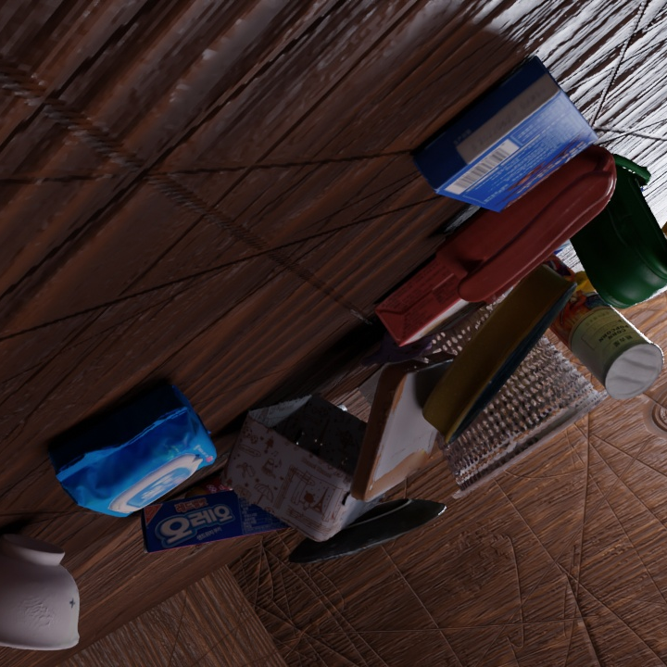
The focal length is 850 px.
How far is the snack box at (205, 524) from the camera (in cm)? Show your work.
Opposite edges: (144, 548), (284, 523)
Real size parallel to the image plane ≈ 16.2 cm
Size in pixels = sqrt((284 - 144)^2 + (548 - 523)^2) = 142 px
Depth = focal length * real size / size in pixels = 850 * 16.2 / 142 = 97.0 cm
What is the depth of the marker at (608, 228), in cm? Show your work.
Opposite edges: (618, 176), (618, 259)
Real size parallel to the image plane ≈ 10.0 cm
Size in pixels = 259 - 176 = 83 px
Depth = focal length * real size / size in pixels = 850 * 10.0 / 83 = 102.4 cm
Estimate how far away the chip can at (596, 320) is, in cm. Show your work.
Opposite edges: (545, 263), (659, 376)
Real size parallel to the image plane ≈ 18.1 cm
Size in pixels = sqrt((659 - 545)^2 + (376 - 263)^2) = 161 px
Depth = focal length * real size / size in pixels = 850 * 18.1 / 161 = 95.6 cm
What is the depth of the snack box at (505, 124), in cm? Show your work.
Opposite edges: (436, 193), (566, 94)
Real size parallel to the image plane ≈ 10.0 cm
Size in pixels = sqrt((566 - 436)^2 + (193 - 94)^2) = 163 px
Depth = focal length * real size / size in pixels = 850 * 10.0 / 163 = 52.1 cm
